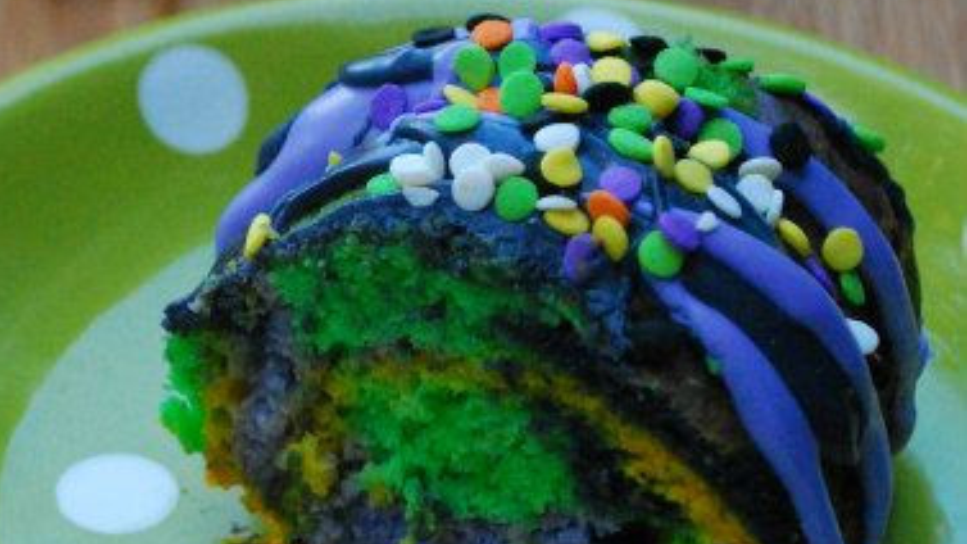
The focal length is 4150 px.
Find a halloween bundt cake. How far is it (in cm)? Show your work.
Position in the image: (565, 347)
Opposite edges: (211, 270), (909, 419)
Size in the image = sqrt((909 - 211)^2 + (419 - 270)^2) = 714 px
Physical size ≈ 9.0 cm
Distance = focal length * physical size / size in the image = 4150 * 9.0 / 714 = 52.3 cm
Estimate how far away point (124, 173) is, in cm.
60.1
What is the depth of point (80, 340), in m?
0.58
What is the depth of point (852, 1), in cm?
68.0
